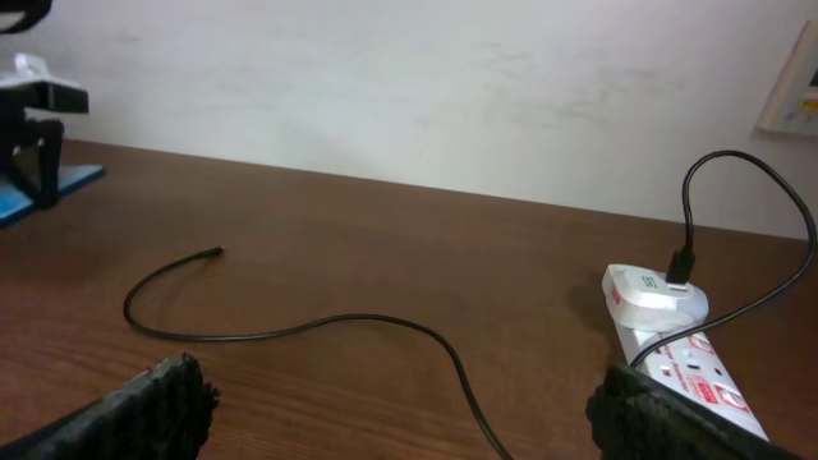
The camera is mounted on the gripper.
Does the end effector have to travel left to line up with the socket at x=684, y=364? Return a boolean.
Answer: False
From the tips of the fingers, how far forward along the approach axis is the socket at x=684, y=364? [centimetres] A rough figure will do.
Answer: Depth-wise, along the approach, the socket at x=684, y=364 lies in front of the fingers by 17 cm.
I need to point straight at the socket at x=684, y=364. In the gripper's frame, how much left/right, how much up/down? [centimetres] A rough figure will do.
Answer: To line the gripper up with the socket at x=684, y=364 in its own frame, it should move 21 cm to the right and 15 cm down.
